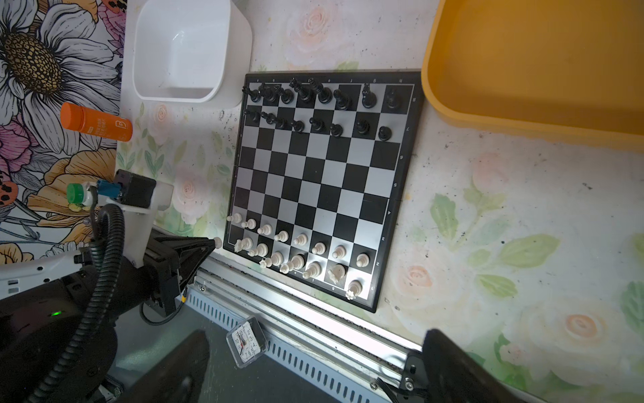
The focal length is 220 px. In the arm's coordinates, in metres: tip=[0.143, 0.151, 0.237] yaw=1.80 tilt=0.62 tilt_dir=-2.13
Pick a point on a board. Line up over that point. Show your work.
Board: at (318, 185)
Going straight down, the gripper lands at: (389, 248)
Gap right in the picture ~ -0.098 m
Gap up in the picture ~ 0.077 m
Picture right, in the arm's axes = (cos(yaw), sin(yaw)) = (cos(1.80), sin(1.80)) = (-0.227, 0.974)
Picture up, in the arm's axes = (-sin(yaw), cos(yaw)) = (-0.974, -0.227)
Move = gap right * picture right + gap up * picture up = -0.098 * (-0.227, 0.974) + 0.077 * (-0.974, -0.227) = (-0.053, -0.113) m
New position = tip + move = (0.143, 0.151) + (-0.053, -0.113) = (0.090, 0.038) m
Length of the move = sqrt((-0.053)**2 + (-0.113)**2) = 0.125 m
Lined up to begin with (within 0.02 m)? 0.125 >= 0.02, so no
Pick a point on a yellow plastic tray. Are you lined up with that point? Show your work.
Yellow plastic tray: at (533, 69)
Going straight down, the gripper lands at: (389, 248)
Gap right in the picture ~ 0.137 m
Gap up in the picture ~ 0.183 m
Picture right, in the arm's axes = (cos(yaw), sin(yaw)) = (cos(1.80), sin(1.80)) = (-0.227, 0.974)
Picture up, in the arm's axes = (-sin(yaw), cos(yaw)) = (-0.974, -0.227)
Move = gap right * picture right + gap up * picture up = 0.137 * (-0.227, 0.974) + 0.183 * (-0.974, -0.227) = (-0.209, 0.092) m
New position = tip + move = (0.143, 0.151) + (-0.209, 0.092) = (-0.066, 0.243) m
Length of the move = sqrt((-0.209)**2 + 0.092**2) = 0.228 m
Lined up (within 0.02 m)? 0.228 >= 0.02, so no
